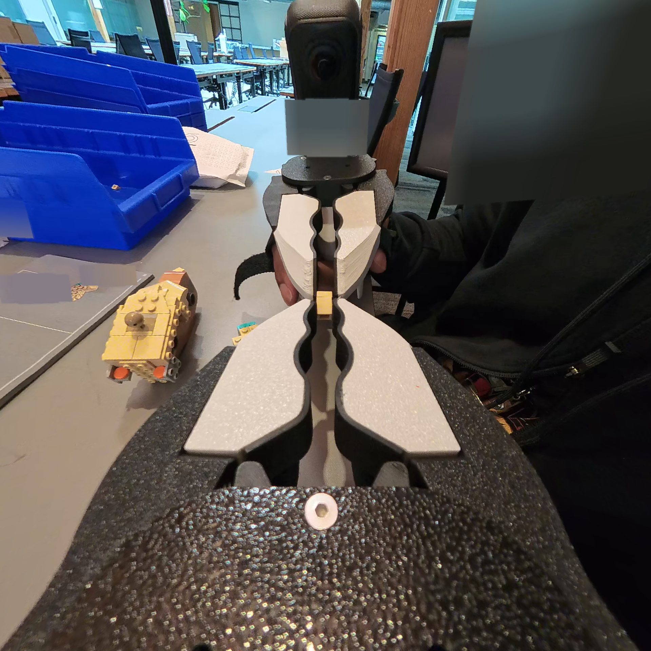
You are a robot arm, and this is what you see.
Measured in 3D, the distance from the white bag located at 218,155 to the grey table located at 70,458 is 50.3 cm.
The camera is separated from the spot at pixel 614,582 by 15.6 cm.
The 3D distance between the spot at pixel 361,456 and the spot at pixel 304,625 comes to 3.6 cm.
From the look of it, the white bag located at 218,155 is 48.8 cm from the camera.
The grey table located at 70,458 appears at a camera distance of 16.4 cm.
